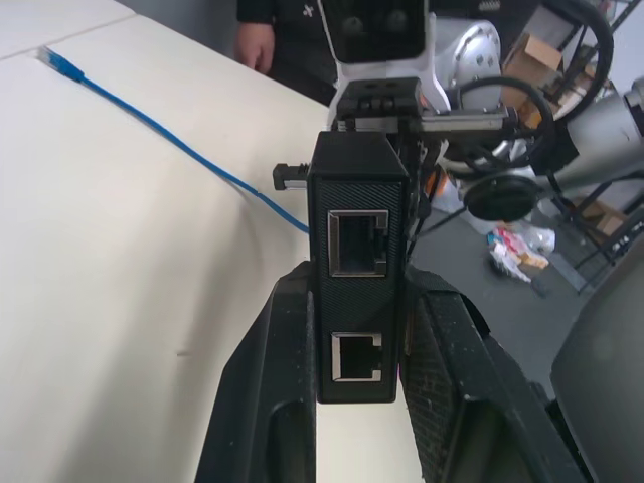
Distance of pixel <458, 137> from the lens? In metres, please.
Roughly 0.169 m
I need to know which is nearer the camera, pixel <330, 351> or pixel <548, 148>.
Pixel <330, 351>
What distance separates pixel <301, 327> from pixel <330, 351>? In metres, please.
Roughly 0.021 m
